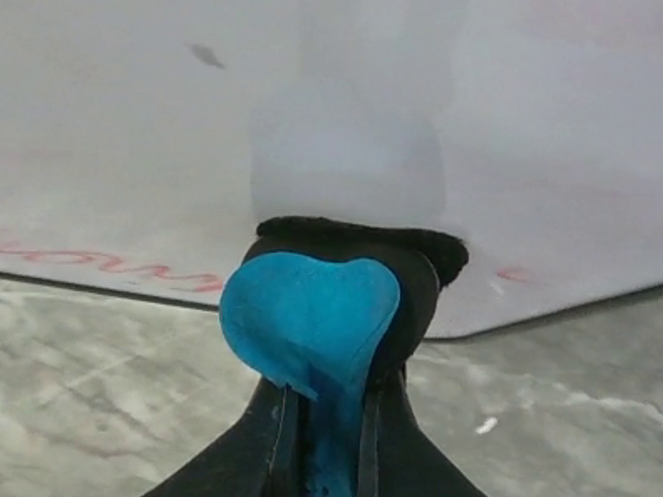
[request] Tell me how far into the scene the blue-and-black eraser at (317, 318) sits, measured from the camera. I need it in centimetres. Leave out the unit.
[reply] 11.9
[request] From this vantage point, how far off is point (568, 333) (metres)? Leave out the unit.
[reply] 0.236
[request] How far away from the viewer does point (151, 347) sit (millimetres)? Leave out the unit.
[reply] 247
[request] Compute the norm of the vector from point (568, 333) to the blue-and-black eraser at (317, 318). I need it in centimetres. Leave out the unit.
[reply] 14.3
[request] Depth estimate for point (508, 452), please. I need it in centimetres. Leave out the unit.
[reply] 24.9
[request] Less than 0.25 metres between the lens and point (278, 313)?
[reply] yes
